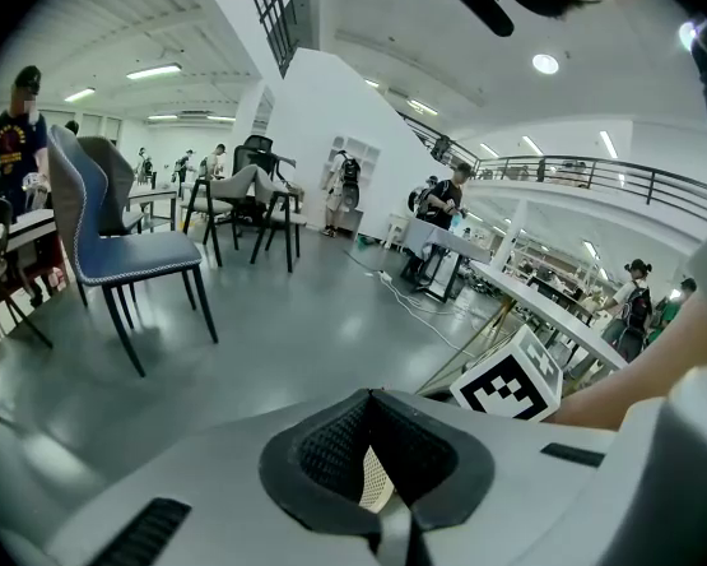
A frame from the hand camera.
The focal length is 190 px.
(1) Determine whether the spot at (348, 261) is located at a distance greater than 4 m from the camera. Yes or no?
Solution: no
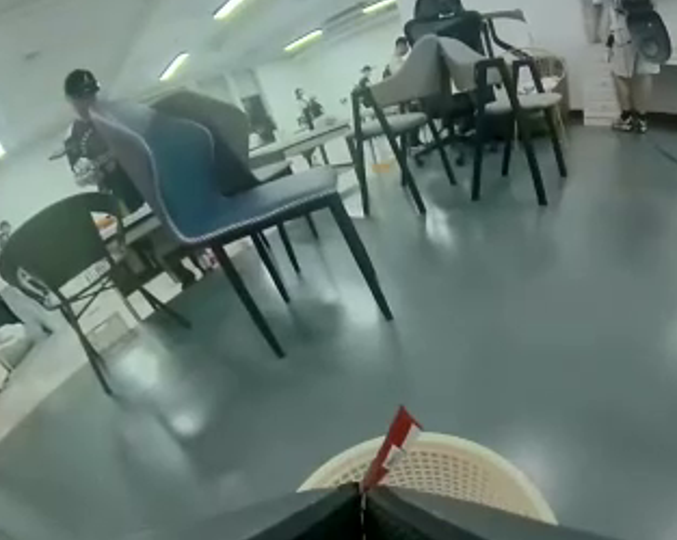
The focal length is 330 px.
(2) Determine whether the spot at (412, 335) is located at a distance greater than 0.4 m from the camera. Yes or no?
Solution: yes
